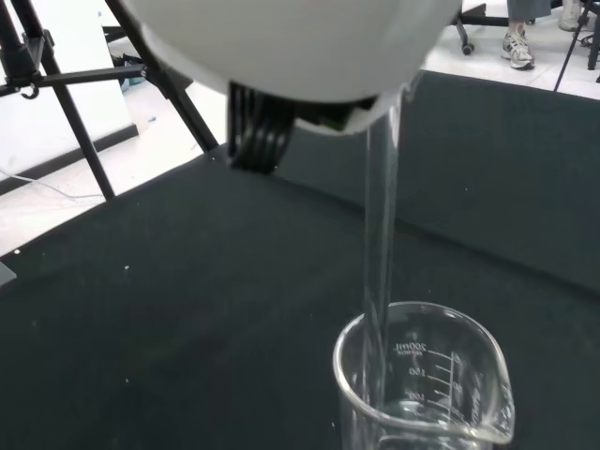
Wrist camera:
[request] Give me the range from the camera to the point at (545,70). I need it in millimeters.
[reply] 2771 mm
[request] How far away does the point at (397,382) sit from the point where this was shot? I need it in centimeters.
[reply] 27.5 cm
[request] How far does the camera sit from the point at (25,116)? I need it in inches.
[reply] 86.2 in
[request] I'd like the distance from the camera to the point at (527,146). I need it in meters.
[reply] 0.580 m
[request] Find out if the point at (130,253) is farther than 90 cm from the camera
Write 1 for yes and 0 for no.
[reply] 0
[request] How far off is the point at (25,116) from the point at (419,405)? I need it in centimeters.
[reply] 226.1 cm
